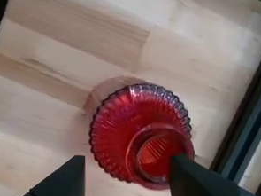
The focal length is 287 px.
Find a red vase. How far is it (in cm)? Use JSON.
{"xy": [142, 135], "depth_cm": 12.5}
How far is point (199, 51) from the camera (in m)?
0.242
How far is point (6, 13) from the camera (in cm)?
22.4
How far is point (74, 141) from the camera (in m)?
0.249
